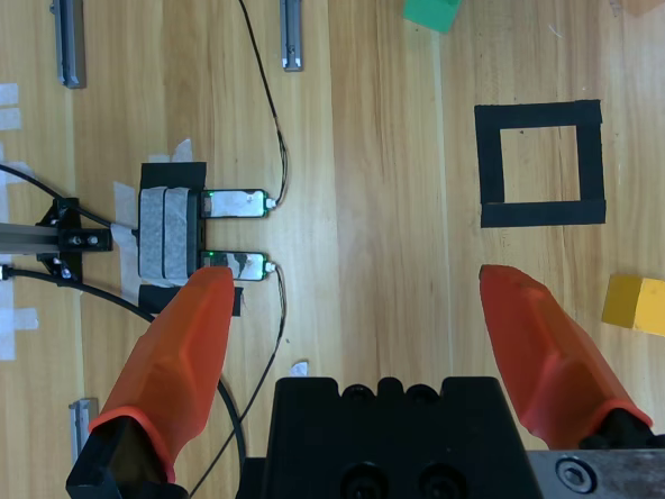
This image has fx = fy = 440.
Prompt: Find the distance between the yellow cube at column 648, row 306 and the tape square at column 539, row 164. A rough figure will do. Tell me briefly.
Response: About 14 cm.

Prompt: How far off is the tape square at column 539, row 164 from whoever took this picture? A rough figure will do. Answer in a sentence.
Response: It's 36 cm away.

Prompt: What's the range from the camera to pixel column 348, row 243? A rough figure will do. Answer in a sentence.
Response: It's roughly 37 cm from the lens.

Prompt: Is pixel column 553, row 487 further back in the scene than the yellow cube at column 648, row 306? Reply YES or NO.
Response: NO

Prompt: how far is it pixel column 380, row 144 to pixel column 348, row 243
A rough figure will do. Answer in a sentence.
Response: They're about 9 cm apart.

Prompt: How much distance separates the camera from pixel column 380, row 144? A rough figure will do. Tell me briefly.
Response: Around 37 cm.

